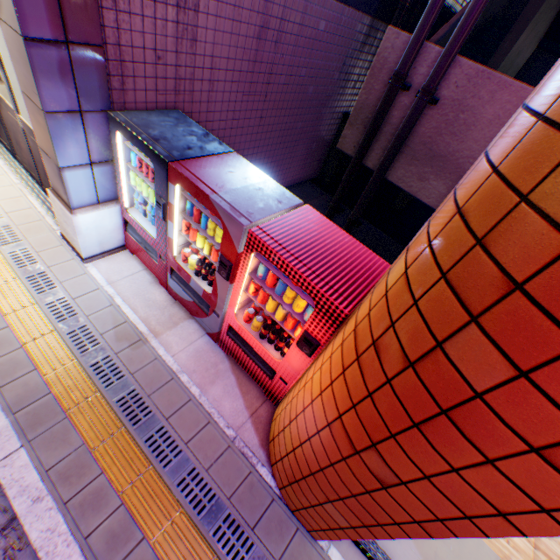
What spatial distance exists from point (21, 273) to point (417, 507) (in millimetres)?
4974

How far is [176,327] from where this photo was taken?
390 centimetres

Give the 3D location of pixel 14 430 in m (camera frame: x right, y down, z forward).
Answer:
(-2.57, 1.45, 2.71)

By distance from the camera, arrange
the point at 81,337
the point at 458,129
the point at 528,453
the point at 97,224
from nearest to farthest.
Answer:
the point at 528,453 → the point at 81,337 → the point at 97,224 → the point at 458,129

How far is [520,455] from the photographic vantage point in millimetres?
1031

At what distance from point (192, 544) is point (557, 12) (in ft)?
40.9

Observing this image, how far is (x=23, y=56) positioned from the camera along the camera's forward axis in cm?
253

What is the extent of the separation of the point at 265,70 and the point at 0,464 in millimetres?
5909

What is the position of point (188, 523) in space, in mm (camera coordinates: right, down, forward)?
(-854, 2276, 2615)

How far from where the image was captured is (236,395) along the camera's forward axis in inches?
139

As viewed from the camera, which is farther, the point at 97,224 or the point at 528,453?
the point at 97,224

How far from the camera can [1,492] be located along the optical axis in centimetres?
255

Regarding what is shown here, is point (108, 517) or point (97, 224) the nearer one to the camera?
point (108, 517)

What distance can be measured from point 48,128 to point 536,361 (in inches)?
165

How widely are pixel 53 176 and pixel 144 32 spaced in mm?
1985

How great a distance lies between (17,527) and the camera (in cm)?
244

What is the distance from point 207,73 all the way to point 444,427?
4701mm

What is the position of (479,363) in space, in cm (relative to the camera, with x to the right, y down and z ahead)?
(76, 32, 106)

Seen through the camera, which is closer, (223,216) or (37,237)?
(223,216)

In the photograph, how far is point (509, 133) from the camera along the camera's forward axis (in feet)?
3.63

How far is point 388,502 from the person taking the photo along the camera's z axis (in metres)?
1.70

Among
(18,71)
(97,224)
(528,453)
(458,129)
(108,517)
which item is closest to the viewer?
(528,453)

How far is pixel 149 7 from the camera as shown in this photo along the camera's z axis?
2.93 m
